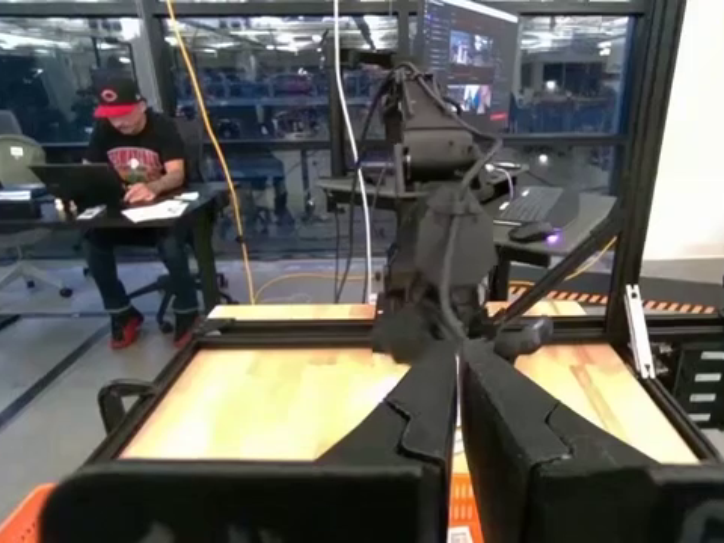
The table at (186, 217) closer than 5 m to the lens? Write 1 for yes and 0 for no.
1
how much behind the spot at pixel (578, 401) is the spot at pixel (139, 343)
about 2.01 m
Would the spot at pixel (42, 269) be more than 5.5 m from the camera in this shot? Write 1 for yes and 0 for no.
0
